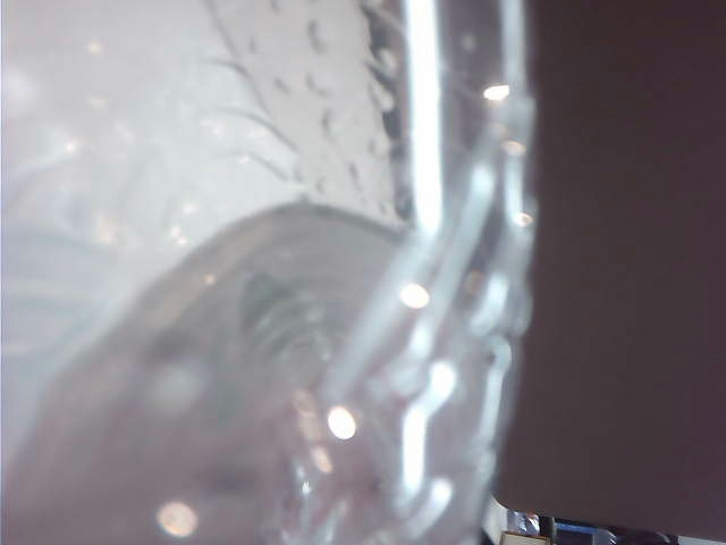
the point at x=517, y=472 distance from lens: 24.0 inches.
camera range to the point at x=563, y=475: 23.1 inches.
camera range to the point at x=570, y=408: 21.8 inches.
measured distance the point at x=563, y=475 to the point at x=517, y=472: 2.0 inches.
